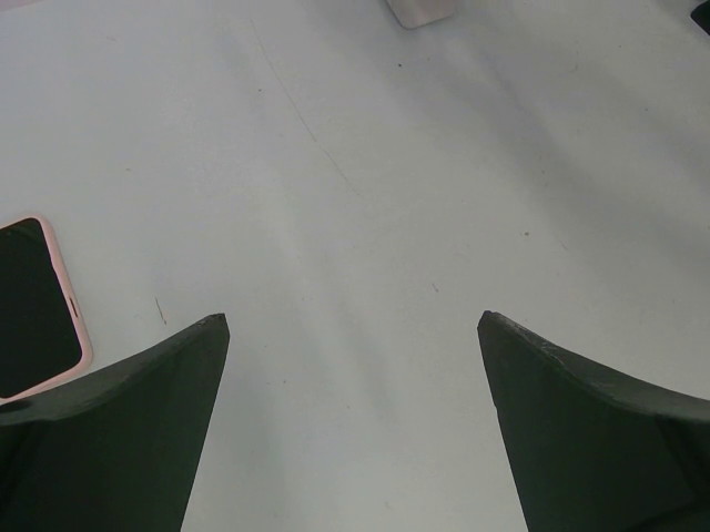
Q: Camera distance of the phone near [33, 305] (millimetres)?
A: The camera is 359 millimetres from the phone near [33, 305].
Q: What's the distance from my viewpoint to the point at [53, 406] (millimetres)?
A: Roughly 76 millimetres from the viewpoint.
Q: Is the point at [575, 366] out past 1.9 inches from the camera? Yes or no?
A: Yes
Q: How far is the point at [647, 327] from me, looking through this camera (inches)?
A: Close to 15.0 inches.
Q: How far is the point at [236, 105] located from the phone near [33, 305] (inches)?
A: It comes to 10.2 inches.
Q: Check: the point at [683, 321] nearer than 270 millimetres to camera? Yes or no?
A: No
